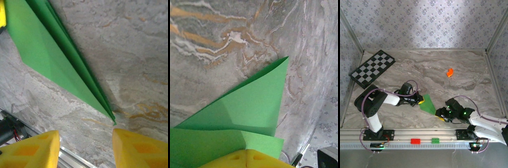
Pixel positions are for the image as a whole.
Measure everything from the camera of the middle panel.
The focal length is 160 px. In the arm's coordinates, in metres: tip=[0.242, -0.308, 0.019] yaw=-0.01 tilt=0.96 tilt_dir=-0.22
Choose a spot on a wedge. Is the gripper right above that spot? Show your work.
Wedge: at (253, 106)
Where the gripper would land: (235, 152)
Gap right in the picture ≈ 0.013 m
Gap up in the picture ≈ 0.028 m
Picture right, in the arm's axes = (cos(yaw), sin(yaw)) = (cos(-0.01), sin(-0.01)) = (1.000, -0.010)
Picture up, in the arm's axes = (-sin(yaw), cos(yaw)) = (0.010, 1.000)
Move = gap right · picture right + gap up · picture up = 0.013 · (1.000, -0.010) + 0.028 · (0.010, 1.000) = (0.013, 0.028) m
Goal = tip + move = (0.242, -0.308) + (0.013, 0.028) = (0.255, -0.280) m
Distance to move = √(0.013² + 0.028²) = 0.031 m
Lined up (within 0.02 m)? 0.031 ≥ 0.02, so no
